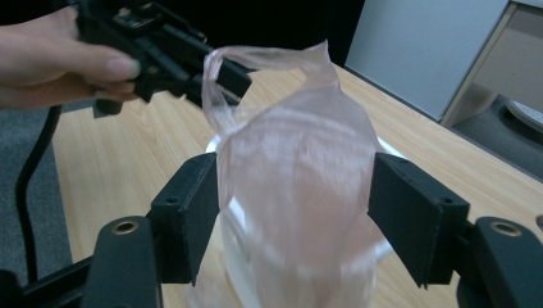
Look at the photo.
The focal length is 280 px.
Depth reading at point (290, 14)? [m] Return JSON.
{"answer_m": 1.33}

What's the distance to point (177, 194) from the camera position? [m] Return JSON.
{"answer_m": 0.07}

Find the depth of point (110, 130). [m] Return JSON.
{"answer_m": 0.43}

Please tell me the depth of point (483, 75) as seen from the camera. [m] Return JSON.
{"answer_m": 1.30}

